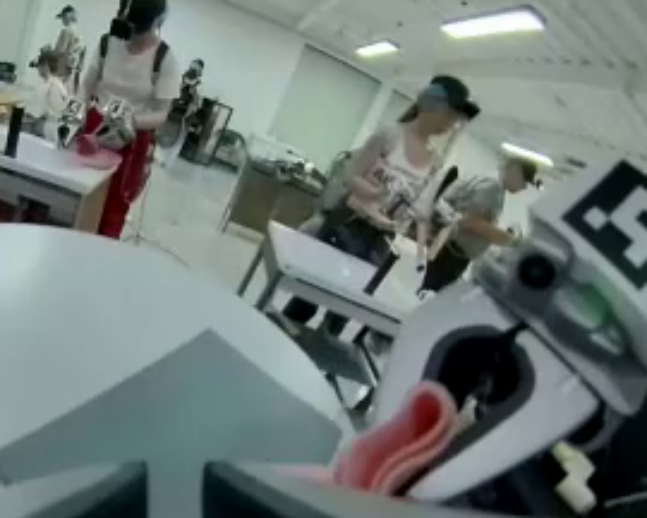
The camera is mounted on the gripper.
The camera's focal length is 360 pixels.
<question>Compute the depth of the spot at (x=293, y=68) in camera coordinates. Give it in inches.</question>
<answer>220.0</answer>
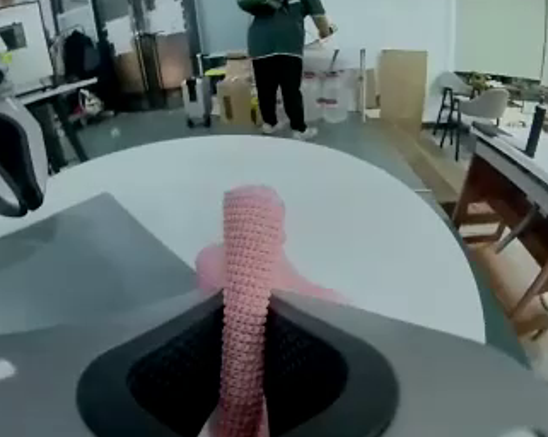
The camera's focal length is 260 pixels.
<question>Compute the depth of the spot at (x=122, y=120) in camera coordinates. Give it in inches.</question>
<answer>132.7</answer>
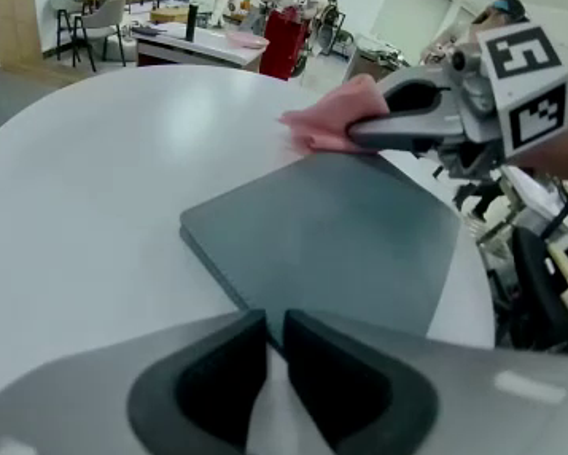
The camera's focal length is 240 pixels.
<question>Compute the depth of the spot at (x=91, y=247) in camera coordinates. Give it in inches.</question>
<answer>4.8</answer>
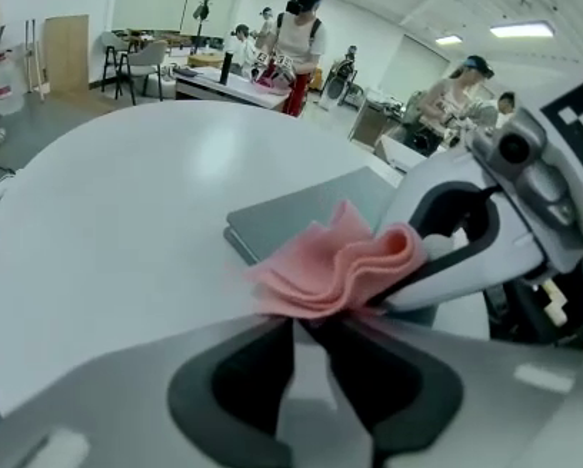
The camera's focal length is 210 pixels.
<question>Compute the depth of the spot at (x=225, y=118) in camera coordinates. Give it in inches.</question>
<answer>11.4</answer>
